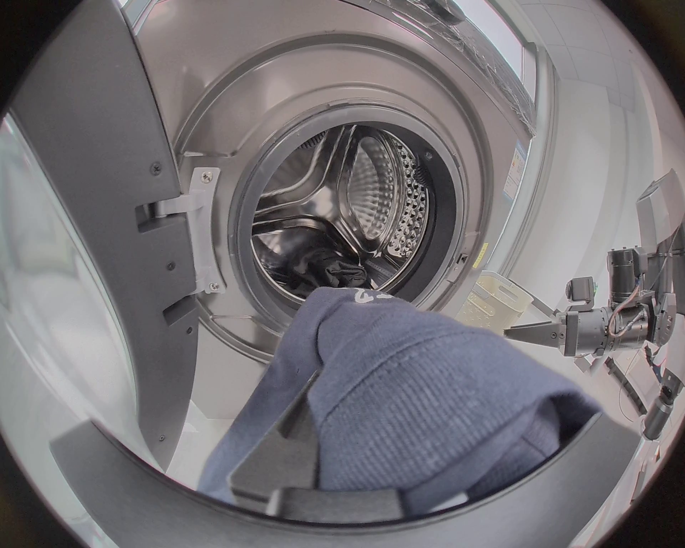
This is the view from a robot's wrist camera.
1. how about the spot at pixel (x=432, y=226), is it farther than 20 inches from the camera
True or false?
False
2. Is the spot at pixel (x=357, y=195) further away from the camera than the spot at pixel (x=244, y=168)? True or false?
True
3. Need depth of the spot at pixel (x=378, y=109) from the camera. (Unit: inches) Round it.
5 inches
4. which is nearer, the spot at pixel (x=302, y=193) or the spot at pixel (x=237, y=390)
The spot at pixel (x=237, y=390)
